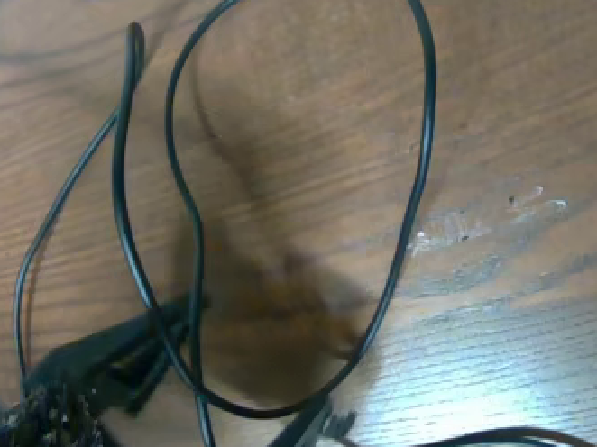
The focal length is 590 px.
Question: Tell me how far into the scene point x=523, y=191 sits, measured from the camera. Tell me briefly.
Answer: Somewhere near 27 cm.

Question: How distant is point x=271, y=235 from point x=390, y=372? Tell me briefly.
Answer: Straight line: 10 cm.

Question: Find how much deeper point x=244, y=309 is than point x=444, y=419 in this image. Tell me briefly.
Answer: The gap is 5 cm.

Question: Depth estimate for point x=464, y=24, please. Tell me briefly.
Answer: Depth: 27 cm.

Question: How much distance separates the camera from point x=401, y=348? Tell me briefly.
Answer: The depth is 30 cm.

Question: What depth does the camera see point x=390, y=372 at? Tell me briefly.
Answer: Its depth is about 31 cm.

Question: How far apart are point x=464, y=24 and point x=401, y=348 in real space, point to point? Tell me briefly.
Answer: My estimate is 17 cm.

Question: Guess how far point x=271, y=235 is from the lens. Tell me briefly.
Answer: Close to 33 cm.

